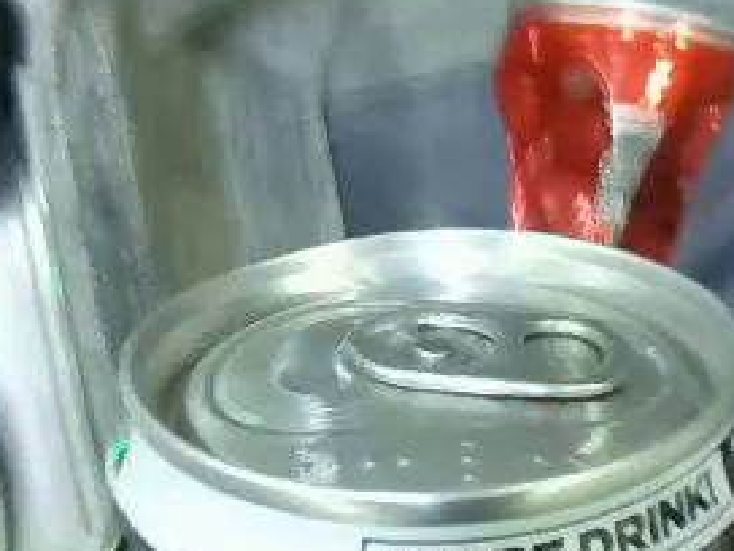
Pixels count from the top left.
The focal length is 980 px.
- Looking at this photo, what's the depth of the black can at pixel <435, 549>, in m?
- 0.087 meters
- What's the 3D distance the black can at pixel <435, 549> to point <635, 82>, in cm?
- 10.4 centimeters
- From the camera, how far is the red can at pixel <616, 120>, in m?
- 0.165 meters
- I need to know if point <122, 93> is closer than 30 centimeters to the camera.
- yes
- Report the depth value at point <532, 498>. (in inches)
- 3.5 inches
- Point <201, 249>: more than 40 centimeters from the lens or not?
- no
